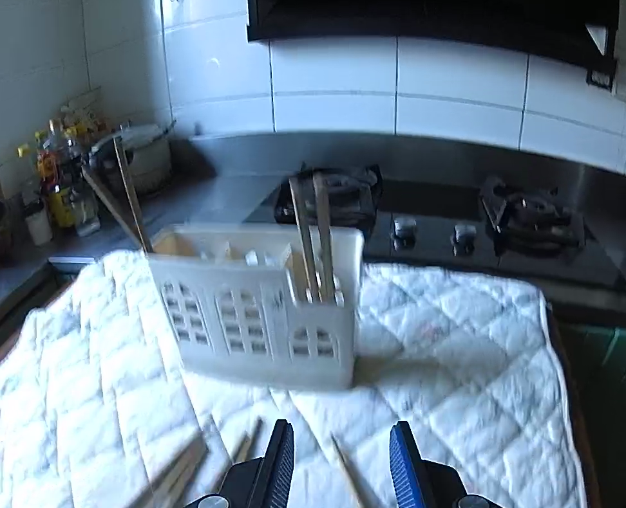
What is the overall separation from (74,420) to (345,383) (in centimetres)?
29.4

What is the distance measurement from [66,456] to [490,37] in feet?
3.491

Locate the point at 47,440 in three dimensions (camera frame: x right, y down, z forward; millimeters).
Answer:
(-285, 177, 315)

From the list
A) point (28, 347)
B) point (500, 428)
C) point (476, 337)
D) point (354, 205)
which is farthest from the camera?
point (354, 205)

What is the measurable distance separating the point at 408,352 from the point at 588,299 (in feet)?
1.182

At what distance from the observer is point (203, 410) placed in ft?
1.156

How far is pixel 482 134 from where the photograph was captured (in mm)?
938

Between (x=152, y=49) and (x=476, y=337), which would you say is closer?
(x=476, y=337)

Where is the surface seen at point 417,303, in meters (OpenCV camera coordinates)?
(0.132, 0.061, 0.486)

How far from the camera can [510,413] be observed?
1.059ft

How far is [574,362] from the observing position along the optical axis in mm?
558

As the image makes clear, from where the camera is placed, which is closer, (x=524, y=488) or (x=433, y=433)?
(x=524, y=488)

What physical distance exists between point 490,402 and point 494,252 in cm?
38.4

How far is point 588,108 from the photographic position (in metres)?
0.807

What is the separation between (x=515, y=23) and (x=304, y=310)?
86.4 cm

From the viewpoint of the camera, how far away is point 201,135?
113.5cm

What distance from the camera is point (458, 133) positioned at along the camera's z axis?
956 millimetres

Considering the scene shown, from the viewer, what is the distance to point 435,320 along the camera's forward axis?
45.4 centimetres

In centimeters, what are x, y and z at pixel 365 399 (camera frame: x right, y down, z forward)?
(5.0, 13.7, 35.6)

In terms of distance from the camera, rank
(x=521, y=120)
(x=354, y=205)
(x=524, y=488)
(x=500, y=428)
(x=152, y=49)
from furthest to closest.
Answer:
(x=152, y=49)
(x=521, y=120)
(x=354, y=205)
(x=500, y=428)
(x=524, y=488)

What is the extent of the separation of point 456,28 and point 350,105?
0.349 metres

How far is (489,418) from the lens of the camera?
1.046 feet

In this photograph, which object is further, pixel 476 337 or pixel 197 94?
pixel 197 94
